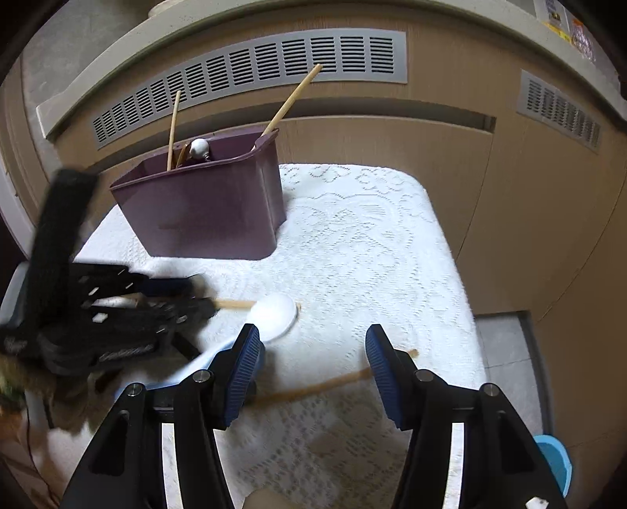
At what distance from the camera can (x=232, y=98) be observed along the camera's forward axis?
273 millimetres

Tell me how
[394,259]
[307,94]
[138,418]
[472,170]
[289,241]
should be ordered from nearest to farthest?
[138,418]
[394,259]
[289,241]
[307,94]
[472,170]

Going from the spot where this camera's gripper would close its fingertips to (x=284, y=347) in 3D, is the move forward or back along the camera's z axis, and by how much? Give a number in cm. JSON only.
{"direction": "forward", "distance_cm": 3.7}

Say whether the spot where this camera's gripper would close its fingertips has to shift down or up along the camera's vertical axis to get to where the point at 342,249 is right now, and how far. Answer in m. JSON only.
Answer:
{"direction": "up", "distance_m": 0.052}

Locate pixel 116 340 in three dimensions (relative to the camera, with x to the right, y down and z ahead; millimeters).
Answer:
(-109, 42, 96)

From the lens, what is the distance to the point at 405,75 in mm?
227

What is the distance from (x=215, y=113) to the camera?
29.0 cm

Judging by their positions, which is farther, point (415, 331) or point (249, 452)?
point (415, 331)

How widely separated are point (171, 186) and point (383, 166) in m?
0.292

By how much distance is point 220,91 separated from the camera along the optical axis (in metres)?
0.264

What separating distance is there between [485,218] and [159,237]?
0.518 metres

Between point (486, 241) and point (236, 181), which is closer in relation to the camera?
point (236, 181)

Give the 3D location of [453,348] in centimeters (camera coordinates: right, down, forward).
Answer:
(10.5, 6.1, 14.8)

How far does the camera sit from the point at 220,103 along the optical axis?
27.8 cm

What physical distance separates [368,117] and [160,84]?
13.07 inches

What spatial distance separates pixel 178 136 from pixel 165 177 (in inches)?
9.53

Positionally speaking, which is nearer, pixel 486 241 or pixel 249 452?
pixel 249 452

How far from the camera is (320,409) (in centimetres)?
13.3

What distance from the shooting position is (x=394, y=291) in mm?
189

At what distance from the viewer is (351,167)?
0.331 m

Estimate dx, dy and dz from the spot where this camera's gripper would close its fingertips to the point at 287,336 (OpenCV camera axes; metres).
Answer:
(-0.019, 0.016, 0.043)

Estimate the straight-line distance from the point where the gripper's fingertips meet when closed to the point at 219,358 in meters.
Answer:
0.058

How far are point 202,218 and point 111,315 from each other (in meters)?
0.121

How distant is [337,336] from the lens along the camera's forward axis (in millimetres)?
168

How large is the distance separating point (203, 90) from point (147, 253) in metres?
0.250

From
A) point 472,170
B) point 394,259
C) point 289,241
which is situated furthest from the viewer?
point 472,170

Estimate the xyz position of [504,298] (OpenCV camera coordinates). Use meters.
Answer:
(0.560, 0.095, 0.531)
